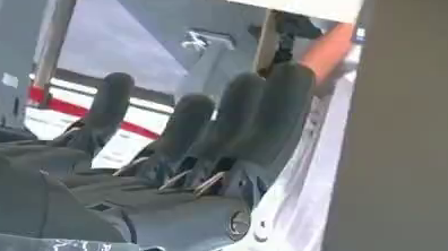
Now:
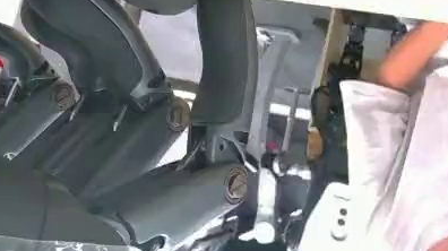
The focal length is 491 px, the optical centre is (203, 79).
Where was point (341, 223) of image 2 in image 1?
[263, 225]
